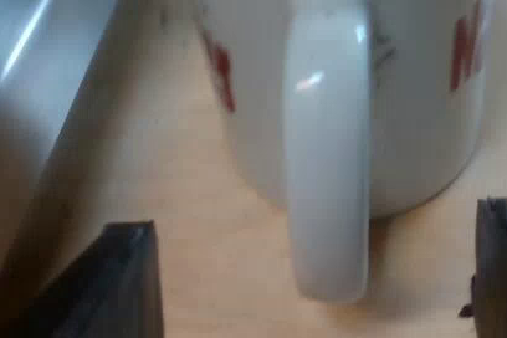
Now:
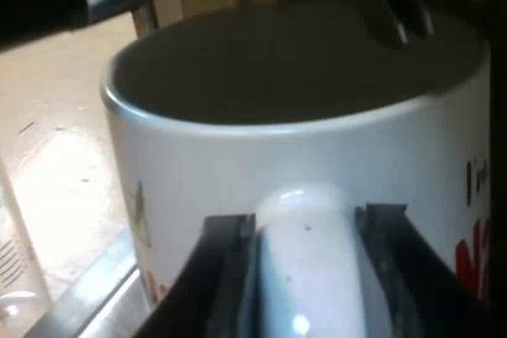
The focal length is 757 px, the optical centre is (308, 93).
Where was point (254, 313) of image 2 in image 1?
on the gripper
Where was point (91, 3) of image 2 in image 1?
out of view
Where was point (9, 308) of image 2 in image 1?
out of view
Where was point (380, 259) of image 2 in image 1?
on the gripper
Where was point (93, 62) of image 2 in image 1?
out of view
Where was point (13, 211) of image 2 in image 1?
out of view
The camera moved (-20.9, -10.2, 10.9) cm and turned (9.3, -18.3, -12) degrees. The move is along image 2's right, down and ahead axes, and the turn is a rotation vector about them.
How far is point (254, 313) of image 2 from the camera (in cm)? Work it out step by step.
In image 1: it moves with the camera, so can't triangulate
Estimated depth ≈ 9.7 cm
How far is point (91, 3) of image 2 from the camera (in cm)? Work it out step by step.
In image 1: out of view, so can't triangulate
Estimated depth ≈ 12.1 cm
